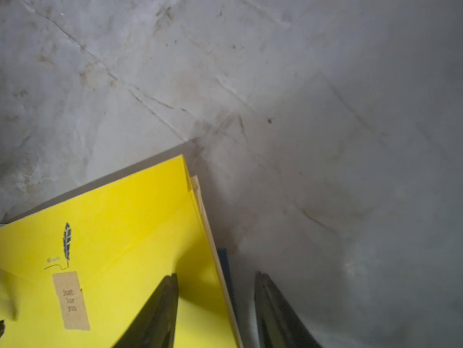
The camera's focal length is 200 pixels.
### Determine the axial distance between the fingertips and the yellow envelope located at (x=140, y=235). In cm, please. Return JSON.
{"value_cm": 1.5}

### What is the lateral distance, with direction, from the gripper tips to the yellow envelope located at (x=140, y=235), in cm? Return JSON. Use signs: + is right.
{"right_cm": -4.1}

